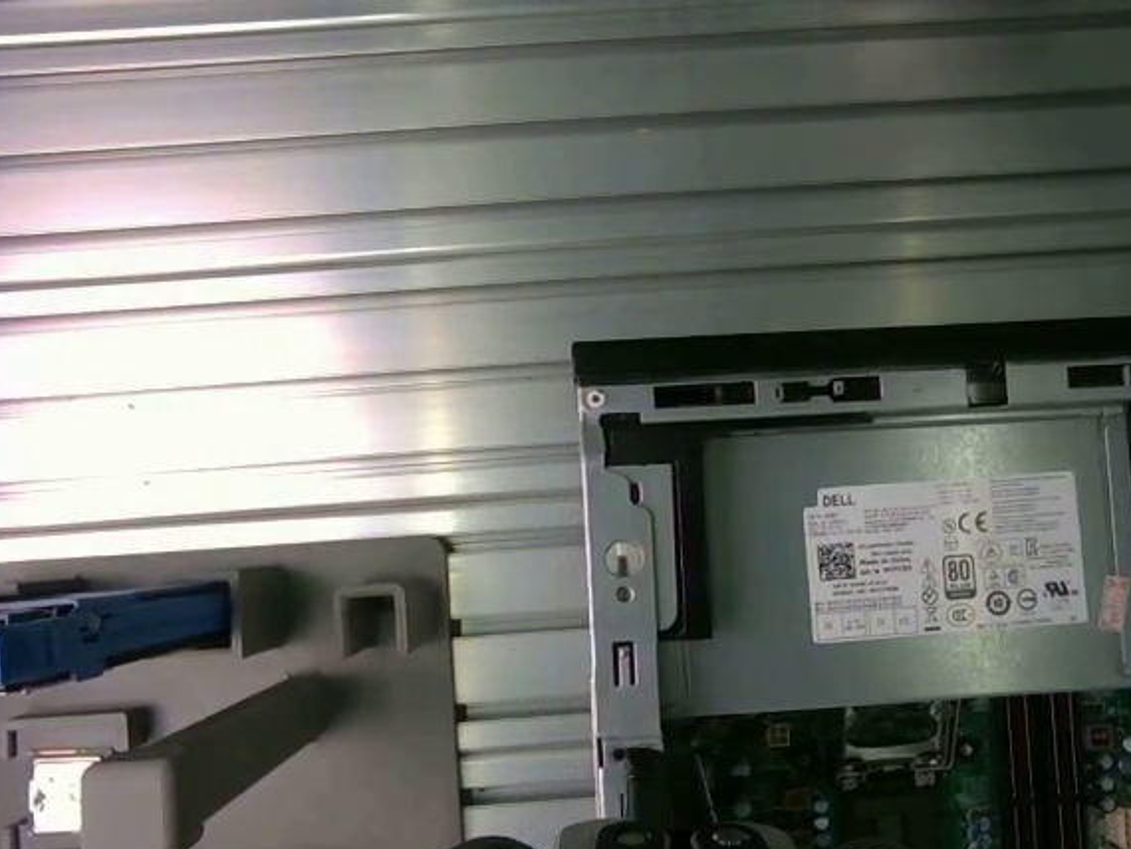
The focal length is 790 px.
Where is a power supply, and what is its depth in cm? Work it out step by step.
Pixel: (909, 558)
Edges: (884, 420), (904, 699)
Size in pixels = sqrt((904 - 884)^2 + (699 - 420)^2) = 280 px
True size ≈ 7.7 cm
Depth = focal length * true size / size in pixels = 790 * 7.7 / 280 = 21.7 cm
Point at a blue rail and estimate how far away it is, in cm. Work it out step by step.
Pixel: (106, 625)
Edges: (101, 593), (114, 667)
Size in pixels = sqrt((114 - 101)^2 + (667 - 593)^2) = 75 px
True size ≈ 2.5 cm
Depth = focal length * true size / size in pixels = 790 * 2.5 / 75 = 26.3 cm
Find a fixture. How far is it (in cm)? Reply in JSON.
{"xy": [376, 796], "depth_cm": 36.3}
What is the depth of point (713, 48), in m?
0.386
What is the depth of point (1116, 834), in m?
0.348
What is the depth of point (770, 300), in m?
0.381
